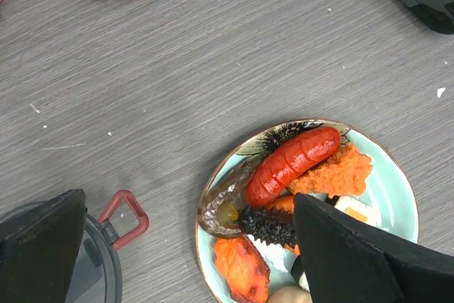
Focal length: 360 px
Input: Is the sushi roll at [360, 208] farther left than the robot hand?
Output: no
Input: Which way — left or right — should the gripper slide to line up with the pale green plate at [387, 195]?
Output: right
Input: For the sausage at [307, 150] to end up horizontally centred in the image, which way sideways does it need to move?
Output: left
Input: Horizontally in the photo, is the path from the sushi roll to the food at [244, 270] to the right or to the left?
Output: left
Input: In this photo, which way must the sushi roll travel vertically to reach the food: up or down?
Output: down
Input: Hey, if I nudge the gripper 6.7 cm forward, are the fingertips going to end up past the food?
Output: yes
